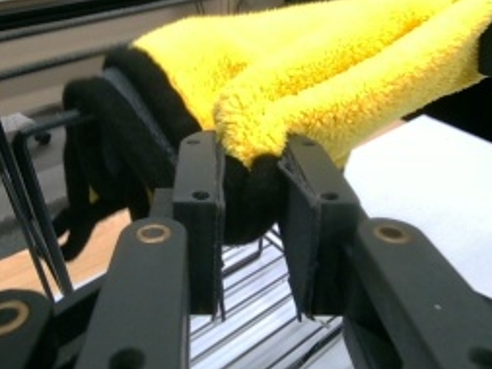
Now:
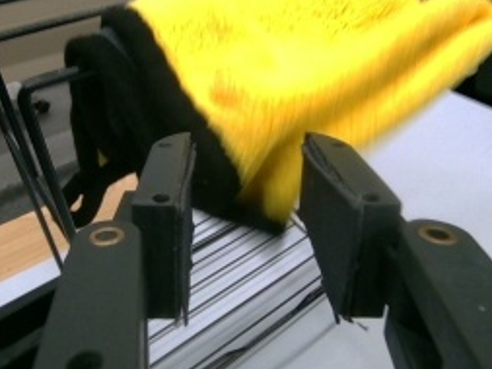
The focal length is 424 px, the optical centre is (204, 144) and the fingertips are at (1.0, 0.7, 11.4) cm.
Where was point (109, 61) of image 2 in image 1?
[112, 106]
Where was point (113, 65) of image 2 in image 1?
[116, 110]
